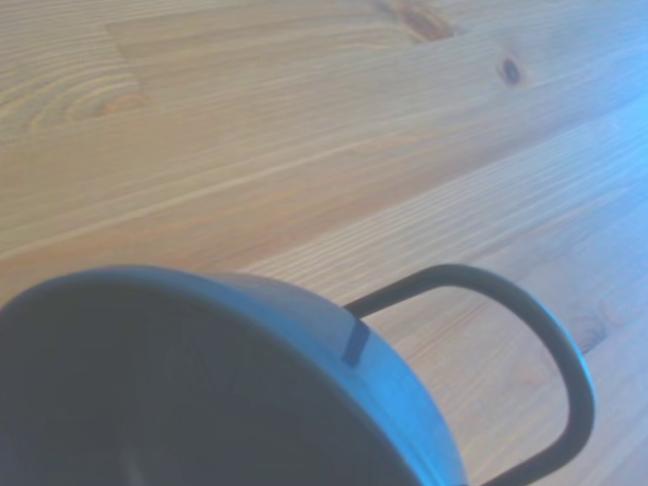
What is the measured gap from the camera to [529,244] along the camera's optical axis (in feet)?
1.101

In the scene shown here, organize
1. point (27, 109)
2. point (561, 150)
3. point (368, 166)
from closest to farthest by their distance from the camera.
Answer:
point (27, 109) < point (368, 166) < point (561, 150)

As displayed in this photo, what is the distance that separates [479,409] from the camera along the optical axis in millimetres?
277

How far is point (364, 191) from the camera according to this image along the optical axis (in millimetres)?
307

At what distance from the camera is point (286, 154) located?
0.299m

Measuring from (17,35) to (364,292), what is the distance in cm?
17.9

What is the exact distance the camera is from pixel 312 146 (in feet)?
1.008

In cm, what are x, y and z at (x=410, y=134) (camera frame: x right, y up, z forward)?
(4.4, 5.6, 33.8)

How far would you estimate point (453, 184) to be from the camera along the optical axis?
0.334 m

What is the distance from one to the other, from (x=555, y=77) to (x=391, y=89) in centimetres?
13.0

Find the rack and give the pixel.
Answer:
[558,342]

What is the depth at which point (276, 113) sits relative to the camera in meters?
0.307

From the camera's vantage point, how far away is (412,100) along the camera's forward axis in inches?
13.80

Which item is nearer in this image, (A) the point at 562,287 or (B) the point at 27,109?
(B) the point at 27,109

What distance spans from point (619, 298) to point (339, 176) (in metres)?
0.162

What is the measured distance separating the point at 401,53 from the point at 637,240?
168 mm

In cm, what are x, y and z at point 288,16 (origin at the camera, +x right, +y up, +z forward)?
(-1.8, 11.8, 34.1)

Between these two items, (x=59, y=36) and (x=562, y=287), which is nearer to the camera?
(x=59, y=36)
